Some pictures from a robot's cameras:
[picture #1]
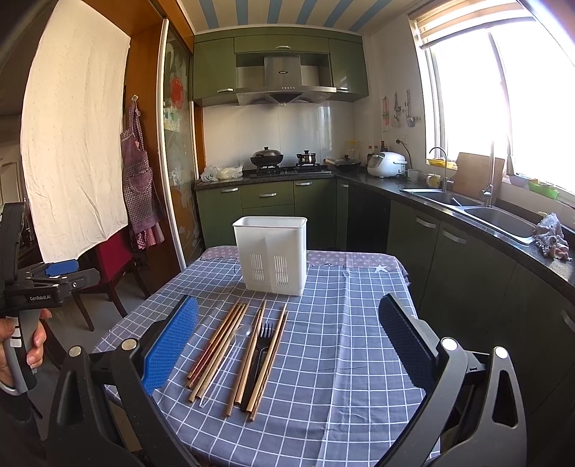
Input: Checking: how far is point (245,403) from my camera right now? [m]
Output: Approx. 0.23 m.
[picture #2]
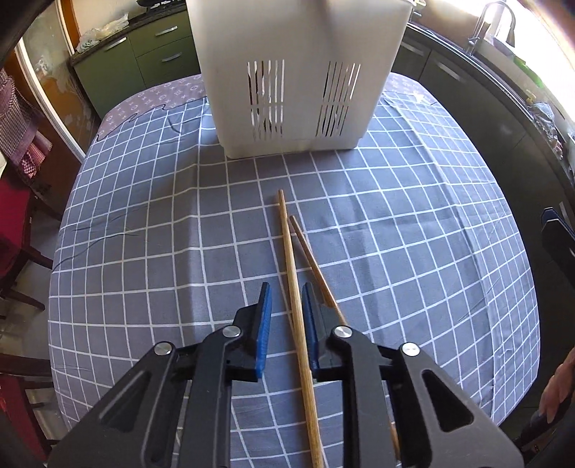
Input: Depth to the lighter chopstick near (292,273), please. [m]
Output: Approx. 0.15 m.
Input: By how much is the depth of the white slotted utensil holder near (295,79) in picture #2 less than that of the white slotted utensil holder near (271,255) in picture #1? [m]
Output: 0.31 m.
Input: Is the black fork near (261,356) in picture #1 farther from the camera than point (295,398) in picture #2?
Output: Yes.
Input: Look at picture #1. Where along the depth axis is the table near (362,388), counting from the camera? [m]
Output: Approx. 0.24 m.
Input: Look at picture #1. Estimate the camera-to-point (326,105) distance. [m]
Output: Approx. 2.17 m.
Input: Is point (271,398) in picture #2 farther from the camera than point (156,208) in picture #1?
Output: No.
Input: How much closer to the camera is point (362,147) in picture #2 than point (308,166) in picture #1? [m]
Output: 1.92 m.
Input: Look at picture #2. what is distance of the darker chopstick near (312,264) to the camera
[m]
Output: Approx. 0.15 m.
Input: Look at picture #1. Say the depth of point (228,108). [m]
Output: Approx. 2.04 m.
